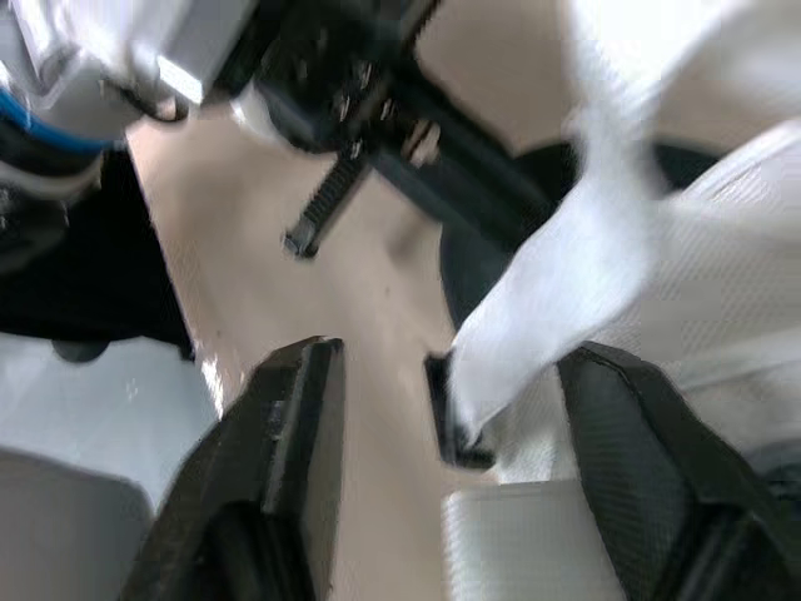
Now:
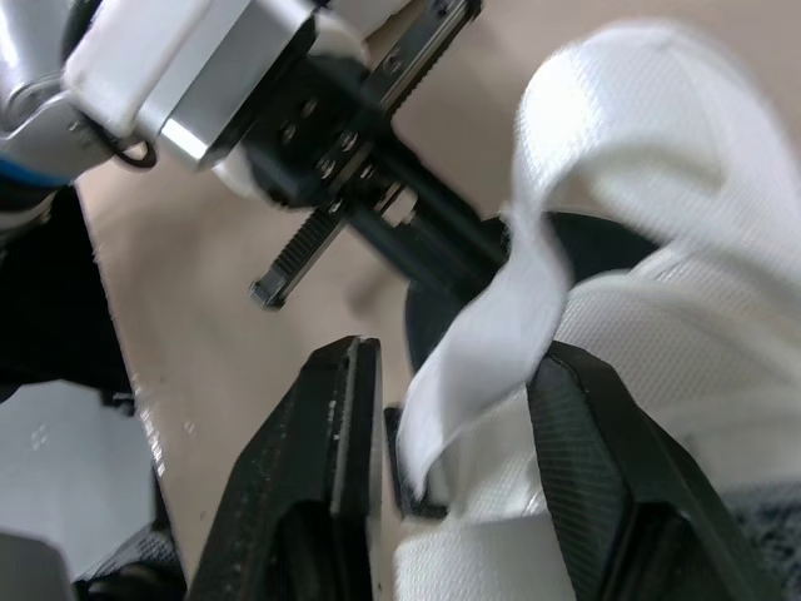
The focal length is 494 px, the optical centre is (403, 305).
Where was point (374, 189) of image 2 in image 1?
[398, 128]
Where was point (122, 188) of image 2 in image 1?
[168, 150]
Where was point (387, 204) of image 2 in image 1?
[415, 145]
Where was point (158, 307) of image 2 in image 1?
[210, 264]
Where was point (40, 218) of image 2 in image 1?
[94, 184]
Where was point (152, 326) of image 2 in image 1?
[205, 283]
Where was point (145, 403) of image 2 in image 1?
[205, 357]
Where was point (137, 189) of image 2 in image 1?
[182, 150]
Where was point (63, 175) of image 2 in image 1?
[102, 137]
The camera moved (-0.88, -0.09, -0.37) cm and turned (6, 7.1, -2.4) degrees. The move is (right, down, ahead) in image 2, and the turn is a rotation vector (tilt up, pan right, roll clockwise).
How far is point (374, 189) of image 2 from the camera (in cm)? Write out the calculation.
Same point in image 1: (398, 128)
Lens distortion: small
Without the rotation = (398, 128) rotated by (-6, -7.1, 2.4) degrees = (344, 182)
Disparity in x = 344 - 374 = -30 px
Pixels from centre = 344 - 403 = -59 px
Depth = (focal length × move right - pixels from centre × move ahead) / disparity = (494 × (-0.88) - (-59) × (-0.37)) / (-30) = (-434.72 - 21.83) / (-30) = -456.55 / (-30) = 15.2 cm
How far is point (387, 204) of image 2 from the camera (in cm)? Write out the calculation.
Same point in image 1: (415, 145)
Lens distortion: small
Without the rotation = (415, 145) rotated by (-6, -7.1, 2.4) degrees = (360, 199)
Disparity in x = 360 - 387 = -27 px
Pixels from centre = 360 - 403 = -43 px
Depth = (focal length × move right - pixels from centre × move ahead) / disparity = (494 × (-0.88) - (-43) × (-0.37)) / (-27) = (-434.72 - 15.91) / (-27) = -450.63 / (-27) = 16.7 cm
